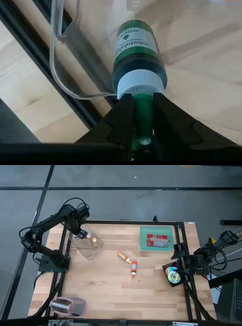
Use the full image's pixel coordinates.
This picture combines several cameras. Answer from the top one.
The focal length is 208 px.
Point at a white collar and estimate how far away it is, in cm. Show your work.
Position in the image: (138, 82)
Endpoints: (118, 85), (161, 81)
Size in pixels = √((161 − 118)² + (85 − 81)²) = 43 px
Physical size ≈ 2.3 cm
Distance = focal length × physical size ÷ size in pixels = 208 × 2.3 ÷ 43 = 11.1 cm
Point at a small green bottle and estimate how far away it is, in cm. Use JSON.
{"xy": [135, 48], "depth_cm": 12.9}
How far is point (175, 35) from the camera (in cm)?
25.2
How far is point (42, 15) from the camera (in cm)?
27.3
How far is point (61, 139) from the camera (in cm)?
36.3
